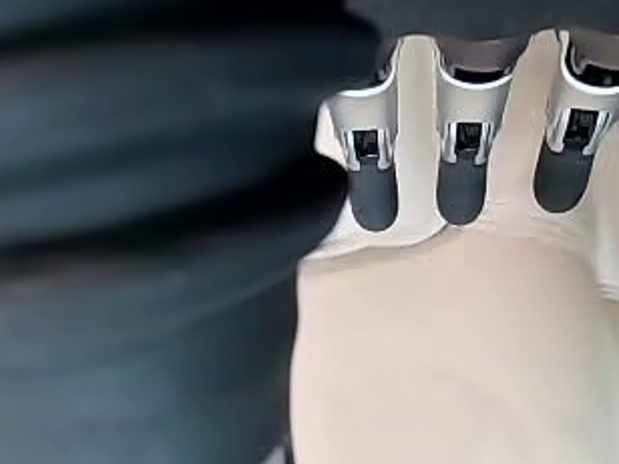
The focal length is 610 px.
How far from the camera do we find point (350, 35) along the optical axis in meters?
0.062

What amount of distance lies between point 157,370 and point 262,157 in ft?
0.073

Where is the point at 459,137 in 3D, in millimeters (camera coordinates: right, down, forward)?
(39, -25, 156)

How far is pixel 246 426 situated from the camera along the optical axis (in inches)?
2.63

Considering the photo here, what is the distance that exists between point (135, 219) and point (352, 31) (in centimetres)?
2.8

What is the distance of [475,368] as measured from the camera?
284 mm

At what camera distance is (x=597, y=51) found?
0.351 ft

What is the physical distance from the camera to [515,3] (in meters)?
0.075

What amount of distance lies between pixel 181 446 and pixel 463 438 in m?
0.238

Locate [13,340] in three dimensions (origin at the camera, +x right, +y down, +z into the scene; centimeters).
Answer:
(-2.4, 0.9, 5.6)

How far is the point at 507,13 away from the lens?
0.077 metres

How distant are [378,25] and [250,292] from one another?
33 millimetres

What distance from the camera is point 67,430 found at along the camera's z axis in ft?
0.200

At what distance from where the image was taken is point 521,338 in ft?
0.963

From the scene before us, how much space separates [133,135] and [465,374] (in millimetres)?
259

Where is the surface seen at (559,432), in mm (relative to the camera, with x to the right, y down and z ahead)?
(125, 102, 285)

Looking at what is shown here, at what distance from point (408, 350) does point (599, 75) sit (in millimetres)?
190

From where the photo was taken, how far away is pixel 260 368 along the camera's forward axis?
2.60 inches
